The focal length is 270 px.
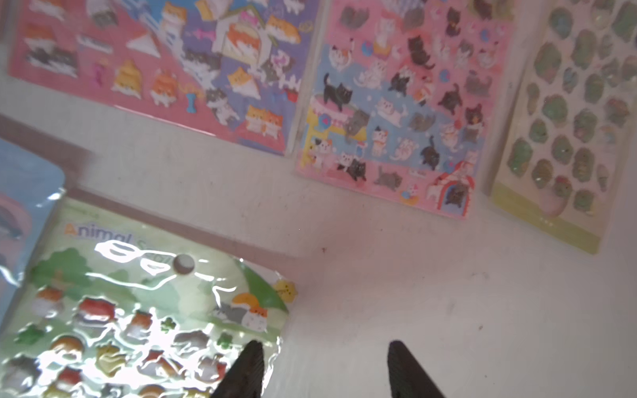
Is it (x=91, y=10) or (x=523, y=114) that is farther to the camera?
(x=523, y=114)

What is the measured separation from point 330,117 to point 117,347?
12.4 centimetres

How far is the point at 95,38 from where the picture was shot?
0.321ft

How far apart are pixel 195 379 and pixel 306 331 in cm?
5.1

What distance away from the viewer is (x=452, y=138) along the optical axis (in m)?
0.139

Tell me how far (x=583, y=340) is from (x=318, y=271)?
20.3 centimetres

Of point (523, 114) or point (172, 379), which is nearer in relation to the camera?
point (172, 379)

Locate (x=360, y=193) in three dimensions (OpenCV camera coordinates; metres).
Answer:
(0.020, -0.002, 0.128)

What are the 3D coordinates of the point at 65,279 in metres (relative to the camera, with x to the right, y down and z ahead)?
(-0.094, 0.028, 0.101)

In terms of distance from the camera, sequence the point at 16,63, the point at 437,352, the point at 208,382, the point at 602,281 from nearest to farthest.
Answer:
the point at 16,63, the point at 208,382, the point at 437,352, the point at 602,281

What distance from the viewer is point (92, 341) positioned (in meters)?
0.104

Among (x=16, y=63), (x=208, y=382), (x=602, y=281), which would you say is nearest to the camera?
(x=16, y=63)

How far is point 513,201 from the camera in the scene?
15.3 cm

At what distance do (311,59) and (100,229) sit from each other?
10.5cm

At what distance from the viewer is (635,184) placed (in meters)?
0.182

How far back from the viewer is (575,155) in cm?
16.4

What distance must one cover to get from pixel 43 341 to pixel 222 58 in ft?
0.395

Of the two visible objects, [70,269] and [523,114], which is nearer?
[70,269]

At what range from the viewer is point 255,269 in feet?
0.388

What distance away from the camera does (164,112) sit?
10.5cm

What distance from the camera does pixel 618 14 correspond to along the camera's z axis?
0.542 feet

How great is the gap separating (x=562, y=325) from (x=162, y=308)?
24.0cm

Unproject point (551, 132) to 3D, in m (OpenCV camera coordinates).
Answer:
(0.140, -0.037, 0.157)
